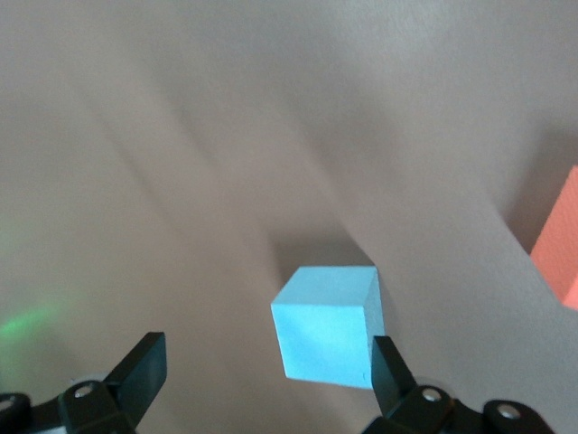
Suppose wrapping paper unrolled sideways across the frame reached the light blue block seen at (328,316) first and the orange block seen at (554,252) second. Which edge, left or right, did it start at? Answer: left
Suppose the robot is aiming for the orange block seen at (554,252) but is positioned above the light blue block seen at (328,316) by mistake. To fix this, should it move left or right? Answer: right
